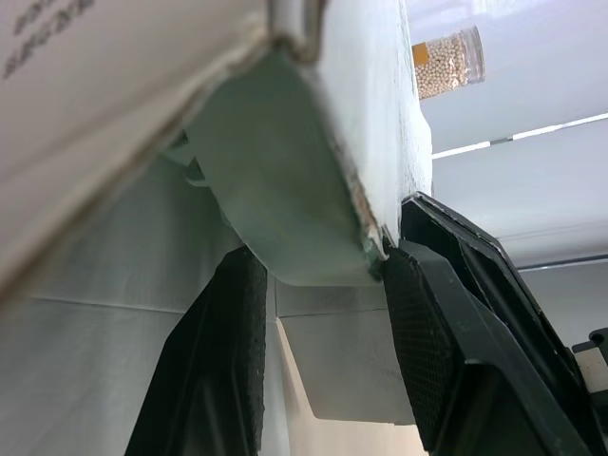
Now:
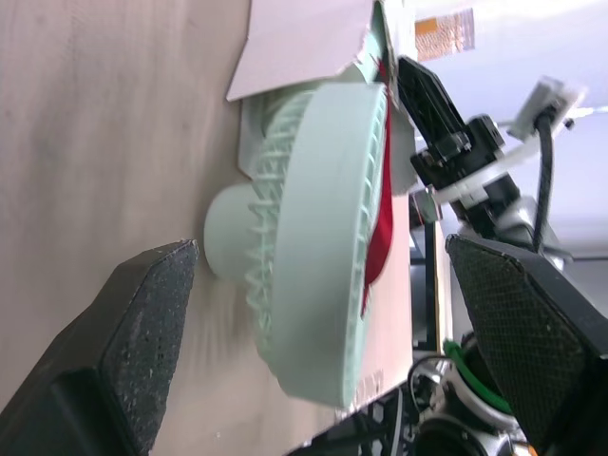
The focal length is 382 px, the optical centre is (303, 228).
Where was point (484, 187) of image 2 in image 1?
out of view
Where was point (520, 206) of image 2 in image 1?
out of view
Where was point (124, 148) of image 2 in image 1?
out of view
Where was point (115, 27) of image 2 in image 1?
out of view
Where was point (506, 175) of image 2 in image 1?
out of view
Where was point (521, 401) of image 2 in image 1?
on the gripper
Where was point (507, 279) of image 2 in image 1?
on the gripper
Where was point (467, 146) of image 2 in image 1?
out of view
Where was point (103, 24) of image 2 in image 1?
out of view
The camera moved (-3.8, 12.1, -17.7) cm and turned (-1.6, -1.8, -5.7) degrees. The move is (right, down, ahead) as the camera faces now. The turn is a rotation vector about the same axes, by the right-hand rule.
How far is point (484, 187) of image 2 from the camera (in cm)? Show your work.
Same point in image 1: out of view, so can't triangulate
Estimated depth ≈ 26.3 cm
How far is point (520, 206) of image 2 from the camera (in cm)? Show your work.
Same point in image 1: out of view, so can't triangulate
Estimated depth ≈ 26.1 cm
